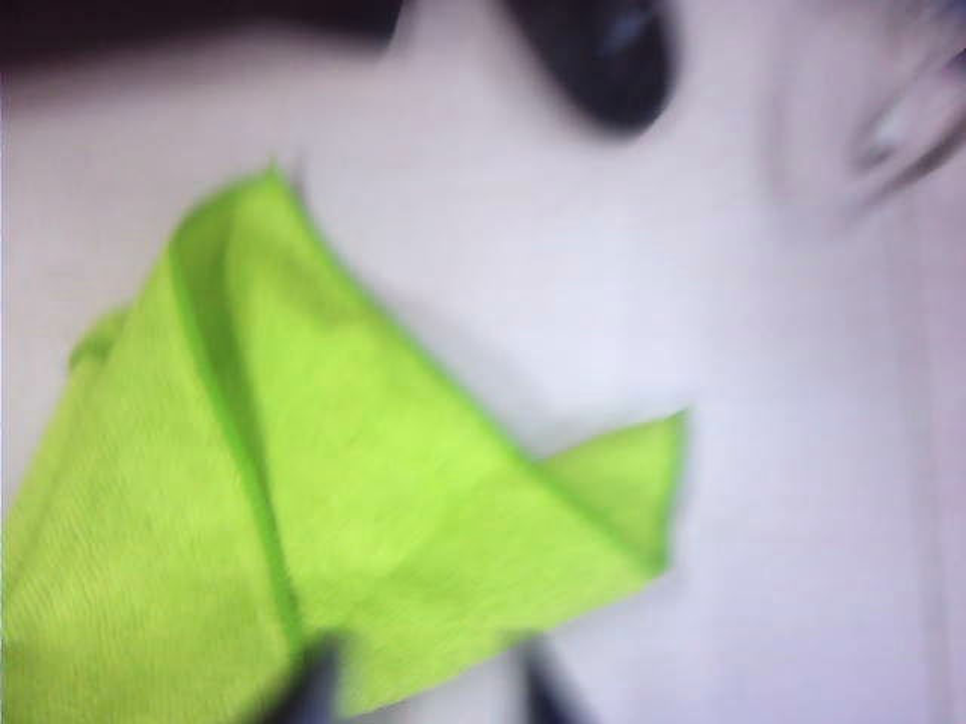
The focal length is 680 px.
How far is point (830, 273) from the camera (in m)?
0.301
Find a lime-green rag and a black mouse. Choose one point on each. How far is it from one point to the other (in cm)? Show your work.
Lime-green rag: pixel (260, 478), depth ≈ 23.0 cm
Black mouse: pixel (606, 49), depth ≈ 27.1 cm
Gap across the image ≈ 20.4 cm
Depth gap = 27.1 − 23.0 = 4.1 cm
Straight-line distance = √(gap across the image² + depth gap²) = √(20.4² + 4.1²) = 20.8 cm
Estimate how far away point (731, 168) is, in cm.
30.3
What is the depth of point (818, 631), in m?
0.268
